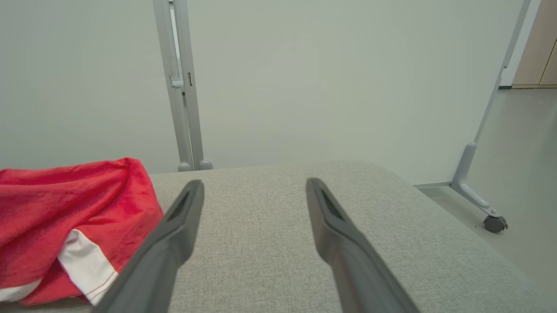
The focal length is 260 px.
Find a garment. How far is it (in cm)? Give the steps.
Position in the image: (40, 233)
Endpoints: (33, 170), (39, 303)
Span in pixels = √((39 − 33)² + (303 − 170)²) = 133 px
Actual span ≈ 12.6 cm
Depth = focal length × actual span ÷ span in pixels = 260 × 12.6 ÷ 133 = 24.6 cm
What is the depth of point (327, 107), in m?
0.79
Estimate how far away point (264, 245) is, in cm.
29.9
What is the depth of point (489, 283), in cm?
25.2
